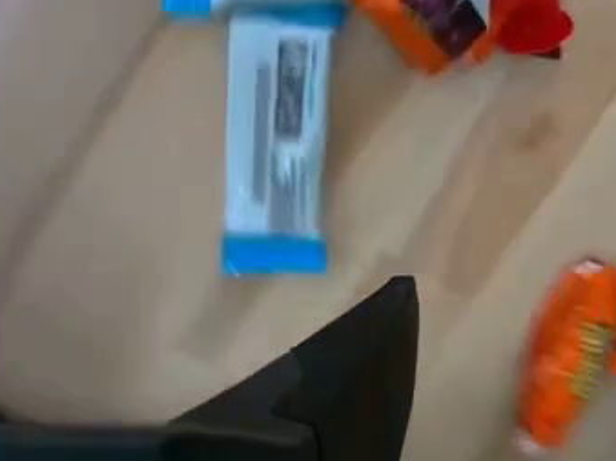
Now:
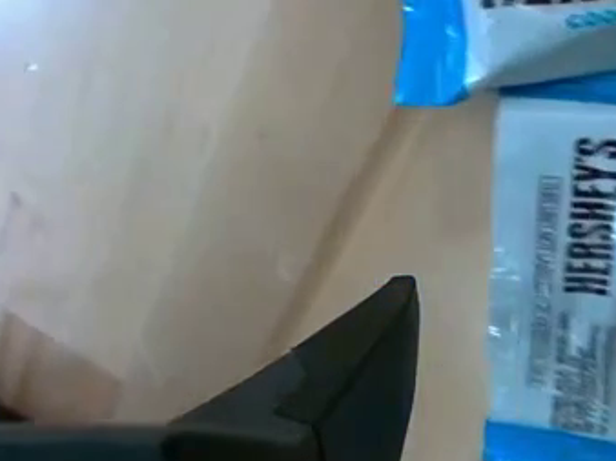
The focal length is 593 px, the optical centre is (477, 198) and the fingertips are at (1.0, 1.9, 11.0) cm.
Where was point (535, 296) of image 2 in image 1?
[257, 138]
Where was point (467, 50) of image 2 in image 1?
out of view
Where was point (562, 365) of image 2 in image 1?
[274, 186]
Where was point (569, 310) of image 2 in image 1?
[279, 145]
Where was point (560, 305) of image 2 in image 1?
[273, 142]
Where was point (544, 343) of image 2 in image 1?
[262, 173]
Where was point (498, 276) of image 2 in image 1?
[232, 130]
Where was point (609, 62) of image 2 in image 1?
out of view
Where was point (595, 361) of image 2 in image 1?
[294, 182]
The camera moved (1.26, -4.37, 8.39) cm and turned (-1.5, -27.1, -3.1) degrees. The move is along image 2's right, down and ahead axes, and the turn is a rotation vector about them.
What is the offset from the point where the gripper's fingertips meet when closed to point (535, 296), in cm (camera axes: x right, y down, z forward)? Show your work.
In image 1: (257, 138)
Lens distortion: small
Corrected for the turn = (257, 138) rotated by (1.5, 27.1, 3.1) degrees = (551, 122)
Disparity in y = 122 − 296 = -174 px
Pixels from centre = 122 − 198 = -76 px
Depth = (focal length × move down − pixels from centre × move ahead) ÷ disparity = (593 × (-4.37) − (-76) × 8.39) ÷ (-174) = (-2591.41 − (-637.64)) ÷ (-174) = -1953.77 ÷ (-174) = 11.2 cm
Right of the camera = (x − centre x) × depth ÷ focal length = (535 − 477) × 11.2 ÷ 593 = 1.1 cm
Down from the camera = (y − centre y) × depth ÷ focal length = (296 − 198) × 11.2 ÷ 593 = 1.9 cm
From the fingertips = (right, down, depth) − fingertips = (1.1, 1.9, 11.2) − (1.0, 1.9, 11.0) = (0.1, 0.0, 0.2) cm
Between the fingers? yes
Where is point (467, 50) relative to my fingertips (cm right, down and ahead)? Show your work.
In image 1: out of view, so can't triangulate
Depth by eye ≈ 9.9 cm
Right of the camera = (x − centre x) × depth ÷ focal length = (467 − 477) × 9.9 ÷ 593 = -0.2 cm
Down from the camera = (y − centre y) × depth ÷ focal length = (50 − 198) × 9.9 ÷ 593 = -2.5 cm
From the fingertips = (right, down, depth) − fingertips = (-0.2, -2.5, 9.9) − (1.0, 1.9, 11.0) = (-1.2, -4.4, -1.1) cm
Between the fingers? no
